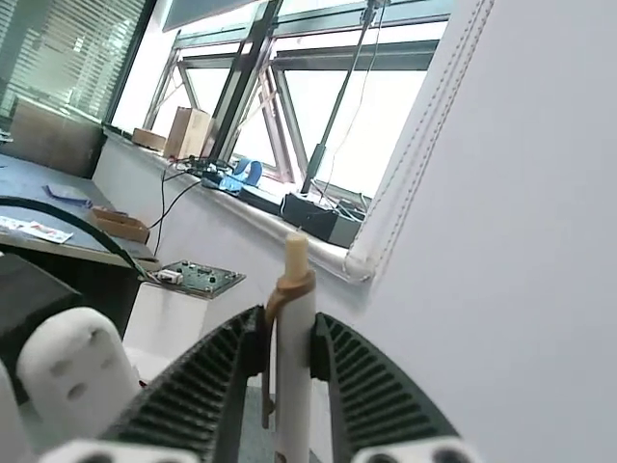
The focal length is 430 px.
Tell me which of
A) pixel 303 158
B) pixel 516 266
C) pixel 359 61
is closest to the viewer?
pixel 516 266

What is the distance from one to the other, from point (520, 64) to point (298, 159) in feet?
2.994

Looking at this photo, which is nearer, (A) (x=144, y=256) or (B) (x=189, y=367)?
(B) (x=189, y=367)

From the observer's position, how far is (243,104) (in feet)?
4.818

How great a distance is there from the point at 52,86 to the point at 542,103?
2174mm

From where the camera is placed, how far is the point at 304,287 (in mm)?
120

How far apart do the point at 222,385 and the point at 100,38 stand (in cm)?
241.6

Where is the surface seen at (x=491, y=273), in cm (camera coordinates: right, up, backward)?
(20.2, -4.8, -50.8)

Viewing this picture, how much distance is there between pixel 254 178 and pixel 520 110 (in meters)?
0.673

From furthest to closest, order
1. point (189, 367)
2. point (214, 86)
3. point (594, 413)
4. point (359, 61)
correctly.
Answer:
point (214, 86) > point (359, 61) > point (594, 413) > point (189, 367)

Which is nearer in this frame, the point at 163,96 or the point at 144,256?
the point at 144,256

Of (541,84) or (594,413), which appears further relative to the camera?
(541,84)

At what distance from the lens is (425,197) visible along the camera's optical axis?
1.980ft

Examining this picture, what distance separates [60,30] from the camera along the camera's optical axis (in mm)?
1975

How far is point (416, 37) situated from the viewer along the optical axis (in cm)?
96.3

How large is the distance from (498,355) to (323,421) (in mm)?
277

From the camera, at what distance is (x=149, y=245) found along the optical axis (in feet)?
4.217

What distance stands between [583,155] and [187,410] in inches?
19.99

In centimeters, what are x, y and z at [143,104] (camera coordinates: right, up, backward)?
(-87.6, 63.8, -218.6)

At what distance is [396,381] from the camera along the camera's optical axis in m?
0.096

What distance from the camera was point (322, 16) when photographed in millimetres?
1235

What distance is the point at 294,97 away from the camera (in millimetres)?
1432

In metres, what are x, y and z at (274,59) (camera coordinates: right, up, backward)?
(-0.147, 0.579, -1.461)
